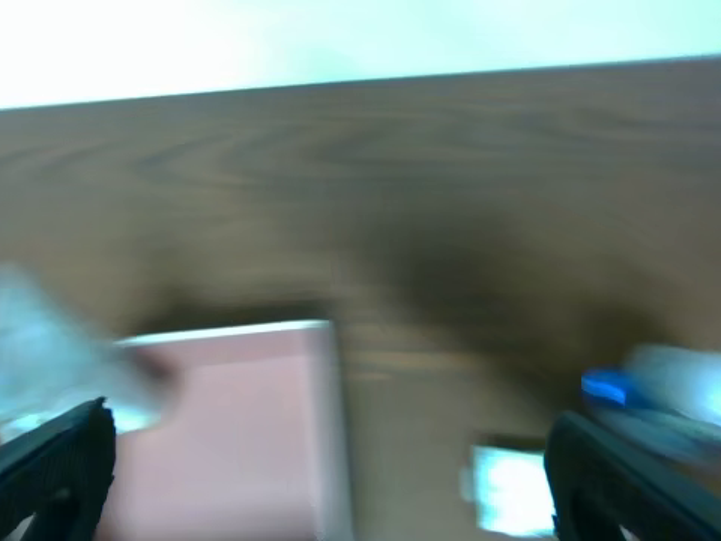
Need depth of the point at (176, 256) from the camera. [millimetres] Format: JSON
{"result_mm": 473}
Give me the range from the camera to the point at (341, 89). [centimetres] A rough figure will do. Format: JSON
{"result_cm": 57}
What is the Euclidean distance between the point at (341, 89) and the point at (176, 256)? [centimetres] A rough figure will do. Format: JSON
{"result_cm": 27}
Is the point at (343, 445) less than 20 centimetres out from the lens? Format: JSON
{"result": false}
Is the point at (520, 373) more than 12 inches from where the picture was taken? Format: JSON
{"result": true}
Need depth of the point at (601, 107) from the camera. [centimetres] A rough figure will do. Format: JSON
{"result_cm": 55}
